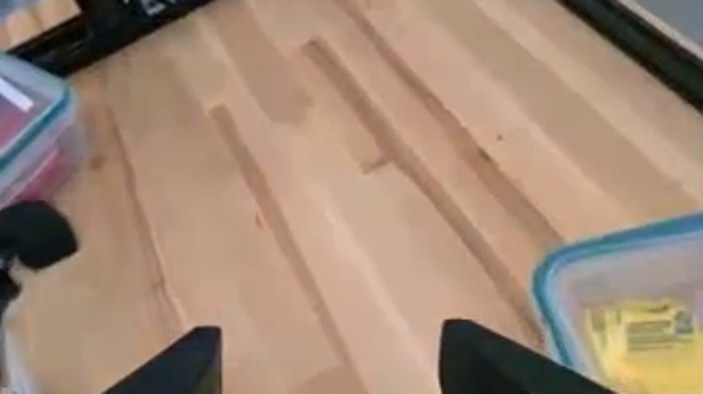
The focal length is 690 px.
> Can you tell how far point 60,96 is from the camera? In cm, please. Answer in JSON.
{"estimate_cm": 59.2}
> Is the gap between the camera and point 510,231 smaller than 20 cm? Answer in JSON.
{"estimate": false}
> Between point 141,133 and point 92,356, what's the distance? In cm, please. Answer in JSON.
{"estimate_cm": 23.6}
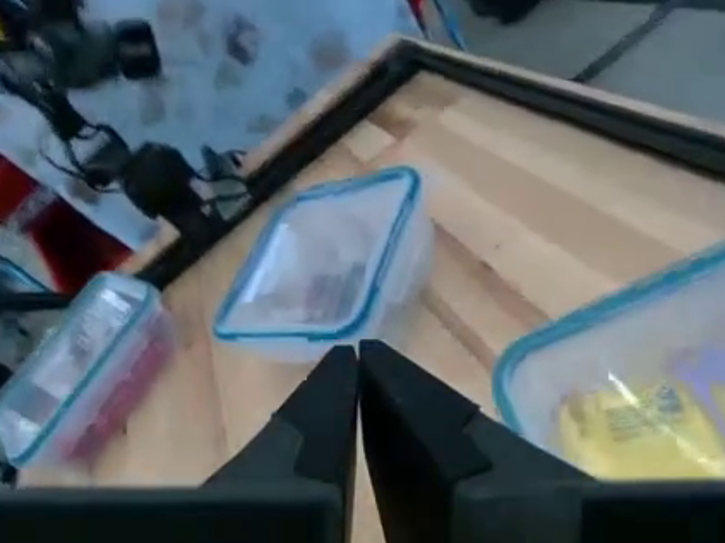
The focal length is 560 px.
> Can you tell how far point 717,358 is from the camera? In cm, please. Answer in JSON.
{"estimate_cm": 26.9}
> Is the gap between the camera and point 638,343 smaller than 60 cm? Answer in JSON.
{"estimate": true}
> Between point 355,540 and point 283,26, what's the distance? In cm, please. Answer in JSON.
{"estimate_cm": 109.6}
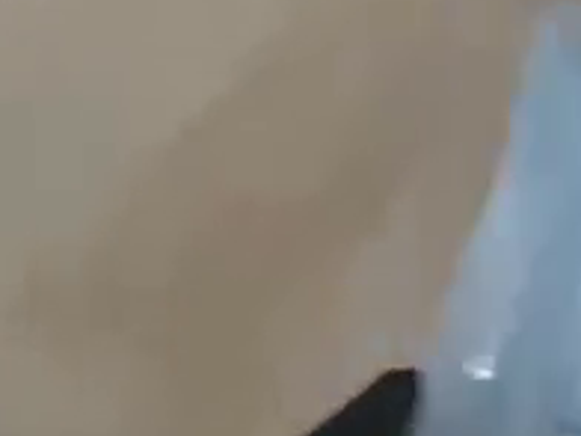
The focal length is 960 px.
> Can you tell how far point 529,137 is from the camera? In cm, please. Answer in JSON.
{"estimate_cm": 24.4}
> Is the gap between the camera and point 274,306 smaller than 10 cm? Answer in JSON.
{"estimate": false}
> Between point 134,345 and point 149,164, what's the distance? In cm, please. Answer in JSON.
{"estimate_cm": 3.5}
